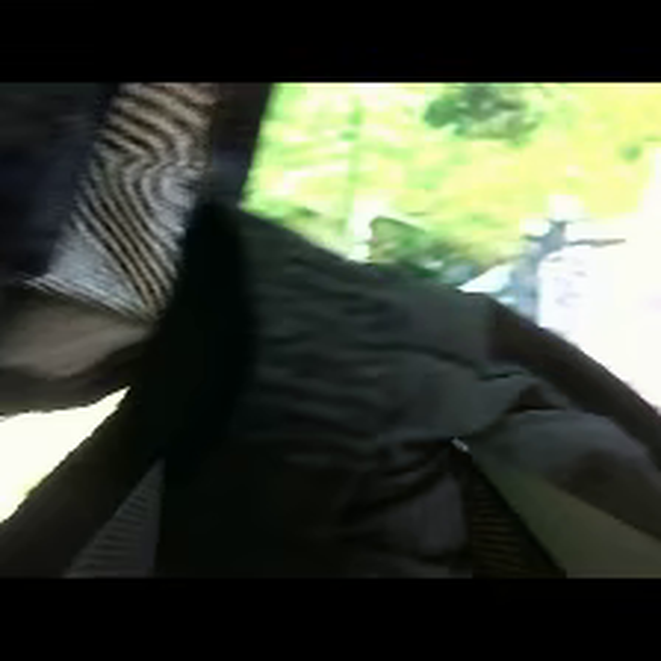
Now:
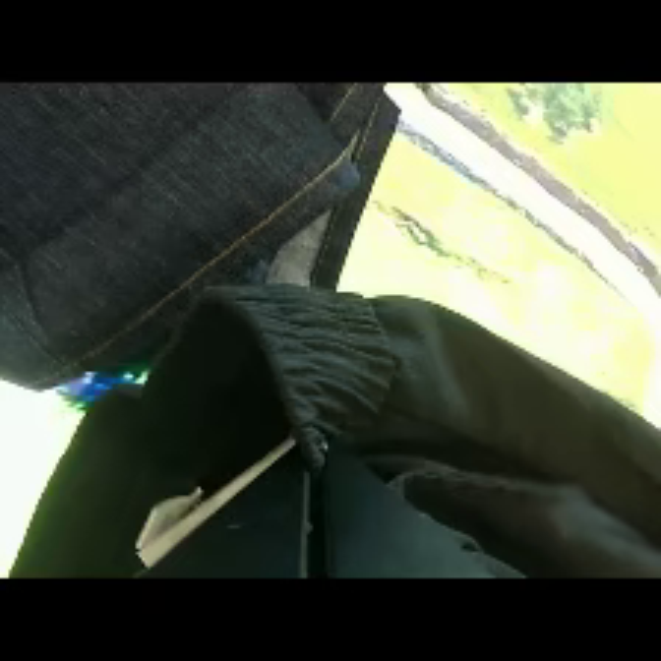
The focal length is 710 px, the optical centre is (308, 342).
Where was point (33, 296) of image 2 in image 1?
out of view
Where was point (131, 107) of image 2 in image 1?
out of view
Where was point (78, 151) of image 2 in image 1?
out of view
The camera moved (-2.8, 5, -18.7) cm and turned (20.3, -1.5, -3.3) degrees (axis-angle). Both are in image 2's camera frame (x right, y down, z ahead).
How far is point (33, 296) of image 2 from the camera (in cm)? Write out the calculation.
In image 1: out of view, so can't triangulate
Depth ≈ 29.6 cm
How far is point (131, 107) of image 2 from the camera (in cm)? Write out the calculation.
In image 1: out of view, so can't triangulate
Depth ≈ 30.6 cm
